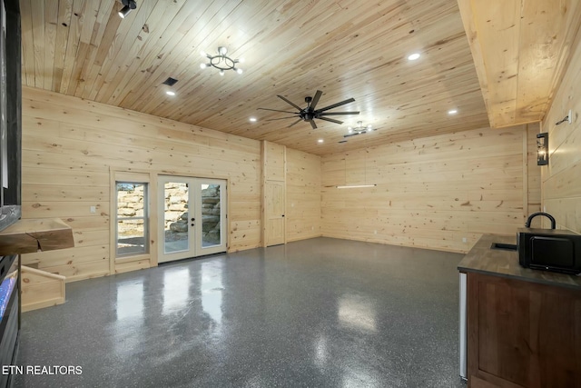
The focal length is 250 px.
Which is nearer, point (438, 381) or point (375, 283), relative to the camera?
point (438, 381)

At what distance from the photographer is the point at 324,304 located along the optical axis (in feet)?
10.7

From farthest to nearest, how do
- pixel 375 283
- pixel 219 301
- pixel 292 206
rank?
pixel 292 206 → pixel 375 283 → pixel 219 301

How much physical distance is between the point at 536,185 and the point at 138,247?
344 inches

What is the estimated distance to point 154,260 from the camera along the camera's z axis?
523cm

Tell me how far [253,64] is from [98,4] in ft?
5.34

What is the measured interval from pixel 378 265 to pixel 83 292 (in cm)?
518

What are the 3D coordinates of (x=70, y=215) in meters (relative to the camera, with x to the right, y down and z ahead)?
(-3.81, 0.38, 4.29)

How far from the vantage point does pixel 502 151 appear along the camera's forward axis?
232 inches

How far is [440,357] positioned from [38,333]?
397cm

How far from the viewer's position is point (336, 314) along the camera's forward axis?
9.77 ft

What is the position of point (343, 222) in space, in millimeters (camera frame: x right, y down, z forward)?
(1896, 1005, 8844)

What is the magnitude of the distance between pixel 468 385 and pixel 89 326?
3597 millimetres

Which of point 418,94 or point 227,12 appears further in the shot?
point 418,94

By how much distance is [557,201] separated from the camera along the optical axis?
8.79 ft

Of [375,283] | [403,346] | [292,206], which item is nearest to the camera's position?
[403,346]

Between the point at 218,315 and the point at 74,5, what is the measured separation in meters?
3.50

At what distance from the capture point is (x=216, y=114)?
520cm

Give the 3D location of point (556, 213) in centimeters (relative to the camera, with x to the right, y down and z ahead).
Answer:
(291, 22, 271)

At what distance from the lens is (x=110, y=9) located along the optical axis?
94.0 inches

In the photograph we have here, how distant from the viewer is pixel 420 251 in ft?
21.7

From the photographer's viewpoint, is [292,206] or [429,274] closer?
[429,274]

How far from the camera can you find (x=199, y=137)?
6.01 metres
